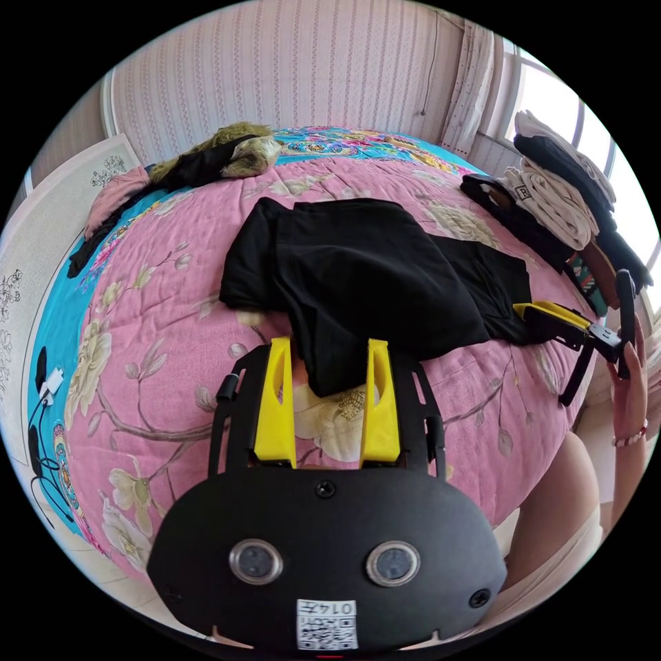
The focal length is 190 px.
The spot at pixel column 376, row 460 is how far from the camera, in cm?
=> 6.1
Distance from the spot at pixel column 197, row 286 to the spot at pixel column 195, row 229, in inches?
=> 6.6
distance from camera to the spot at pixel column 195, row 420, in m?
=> 0.135
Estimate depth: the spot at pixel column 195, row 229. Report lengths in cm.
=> 27.4
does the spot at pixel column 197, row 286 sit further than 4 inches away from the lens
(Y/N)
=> Y
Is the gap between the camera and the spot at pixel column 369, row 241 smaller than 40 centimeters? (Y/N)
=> Y
